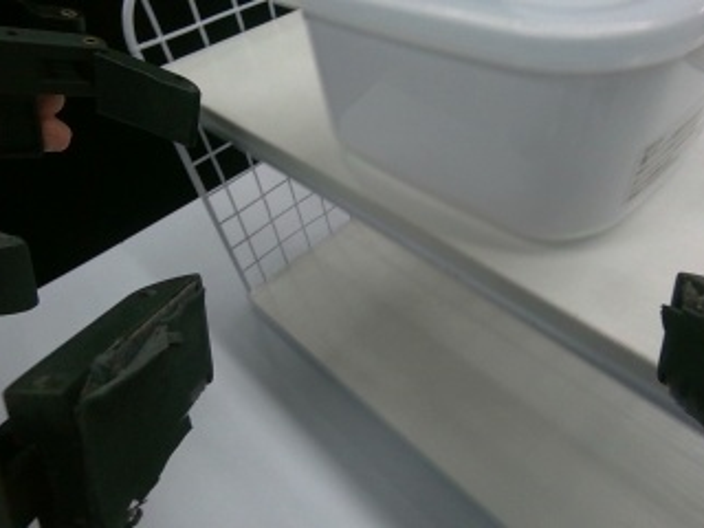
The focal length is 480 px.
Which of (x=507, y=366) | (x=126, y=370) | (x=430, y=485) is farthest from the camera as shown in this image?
(x=507, y=366)

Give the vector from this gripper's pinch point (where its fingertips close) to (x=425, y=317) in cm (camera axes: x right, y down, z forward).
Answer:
(3.8, 3.4, 24.8)

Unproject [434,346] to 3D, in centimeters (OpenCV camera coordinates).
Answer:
(6.0, 5.9, 34.0)

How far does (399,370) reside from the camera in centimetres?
33.2

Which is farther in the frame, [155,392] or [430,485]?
[430,485]

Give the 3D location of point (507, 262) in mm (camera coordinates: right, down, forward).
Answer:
(47, 0, 142)

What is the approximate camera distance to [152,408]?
68mm

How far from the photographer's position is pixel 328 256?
0.424m

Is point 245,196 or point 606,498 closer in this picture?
point 606,498

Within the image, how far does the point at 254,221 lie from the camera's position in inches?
19.42

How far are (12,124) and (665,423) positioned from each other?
0.356m

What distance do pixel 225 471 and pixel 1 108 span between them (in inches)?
9.51

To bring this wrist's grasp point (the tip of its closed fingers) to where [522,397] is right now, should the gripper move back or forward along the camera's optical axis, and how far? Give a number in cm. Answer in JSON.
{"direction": "forward", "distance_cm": 19.0}

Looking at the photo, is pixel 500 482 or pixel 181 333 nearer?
pixel 181 333

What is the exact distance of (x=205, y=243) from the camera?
0.484 m

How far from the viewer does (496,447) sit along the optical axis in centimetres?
28.3

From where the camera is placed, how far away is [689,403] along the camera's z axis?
0.080 meters

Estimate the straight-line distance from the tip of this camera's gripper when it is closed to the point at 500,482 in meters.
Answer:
0.209

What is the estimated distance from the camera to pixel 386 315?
0.367 meters

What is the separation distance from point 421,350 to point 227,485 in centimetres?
15.4

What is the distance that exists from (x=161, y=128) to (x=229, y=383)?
0.739 feet

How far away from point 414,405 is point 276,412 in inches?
3.96

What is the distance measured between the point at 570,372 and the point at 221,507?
240 millimetres

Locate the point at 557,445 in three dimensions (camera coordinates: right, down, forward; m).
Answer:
(0.123, 0.109, 0.276)

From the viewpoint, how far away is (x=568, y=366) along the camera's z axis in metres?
0.310

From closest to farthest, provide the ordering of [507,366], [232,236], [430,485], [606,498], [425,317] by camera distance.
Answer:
[606,498] < [430,485] < [507,366] < [425,317] < [232,236]

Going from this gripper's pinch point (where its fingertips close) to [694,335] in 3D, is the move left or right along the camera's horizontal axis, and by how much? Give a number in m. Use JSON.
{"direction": "right", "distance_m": 0.040}
